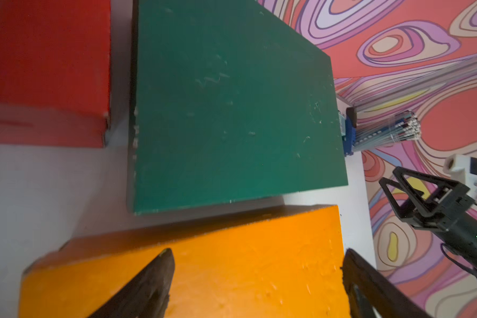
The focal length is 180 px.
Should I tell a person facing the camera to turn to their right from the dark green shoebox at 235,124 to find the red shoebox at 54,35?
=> Yes.
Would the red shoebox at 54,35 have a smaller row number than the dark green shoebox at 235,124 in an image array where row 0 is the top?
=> Yes.
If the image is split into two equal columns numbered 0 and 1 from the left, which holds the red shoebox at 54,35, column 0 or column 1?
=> Column 0.
